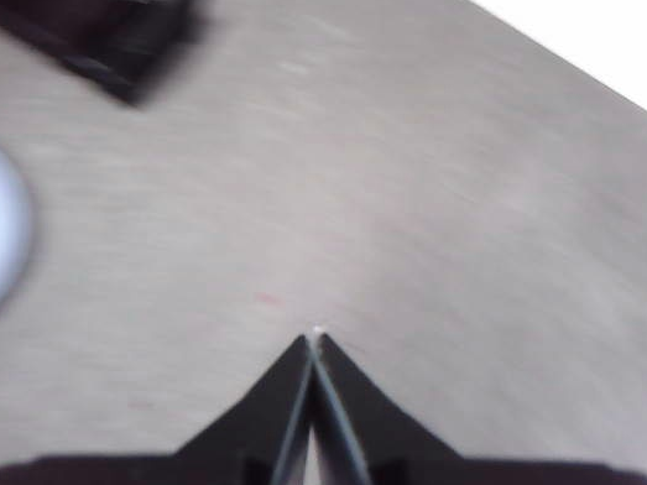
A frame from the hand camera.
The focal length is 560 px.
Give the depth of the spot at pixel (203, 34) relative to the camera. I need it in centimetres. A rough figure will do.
58 centimeters.

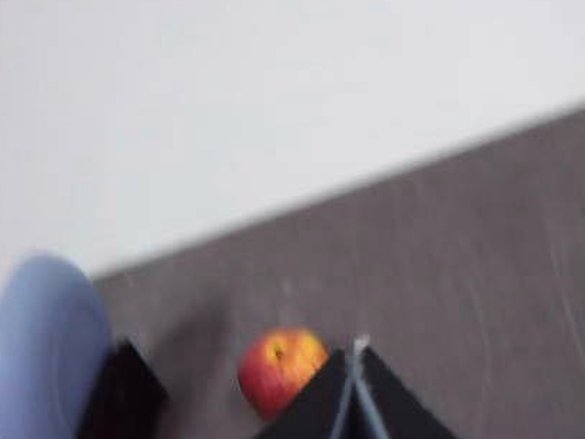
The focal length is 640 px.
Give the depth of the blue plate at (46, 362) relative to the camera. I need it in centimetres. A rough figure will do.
46 centimeters.

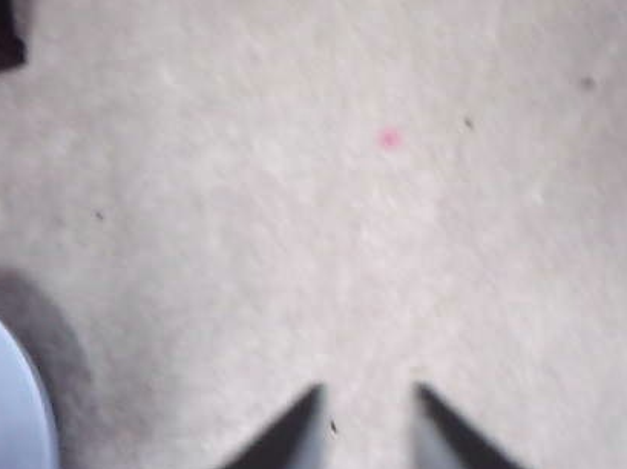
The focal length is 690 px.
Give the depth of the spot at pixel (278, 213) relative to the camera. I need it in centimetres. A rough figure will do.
34 centimeters.

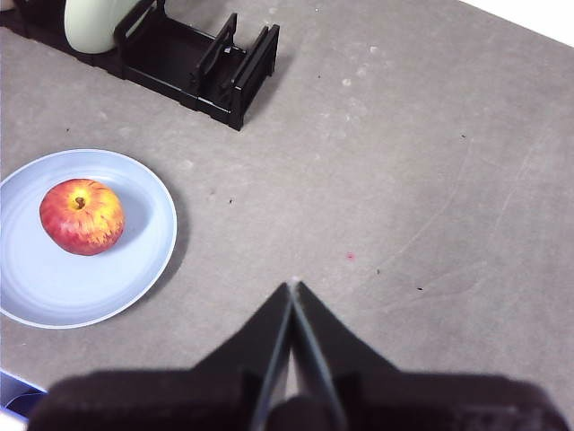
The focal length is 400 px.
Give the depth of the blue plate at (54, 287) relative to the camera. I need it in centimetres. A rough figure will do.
42 centimeters.

